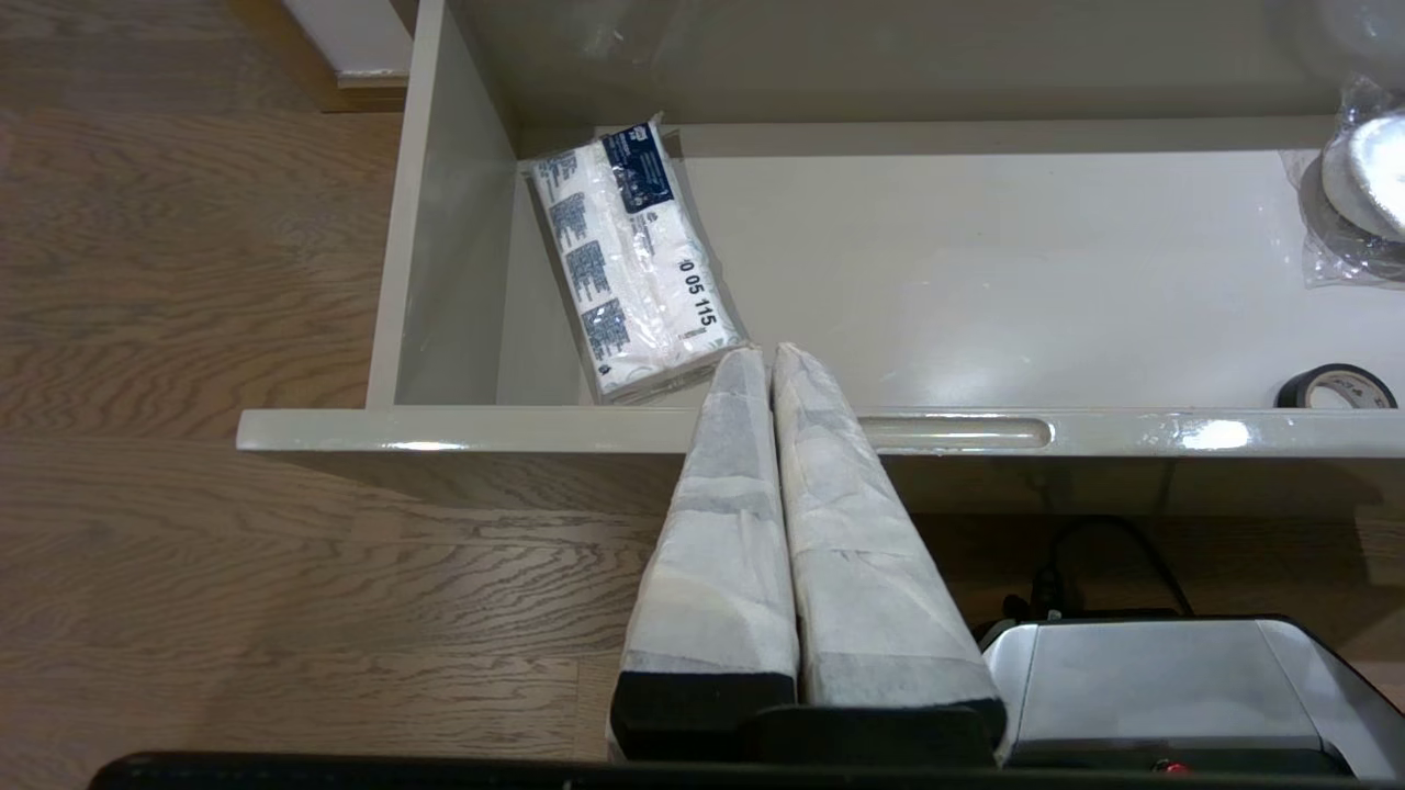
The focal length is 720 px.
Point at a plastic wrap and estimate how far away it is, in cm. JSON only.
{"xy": [661, 330], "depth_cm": 48.7}
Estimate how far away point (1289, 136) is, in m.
0.547
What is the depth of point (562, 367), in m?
0.523
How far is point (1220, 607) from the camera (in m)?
0.821
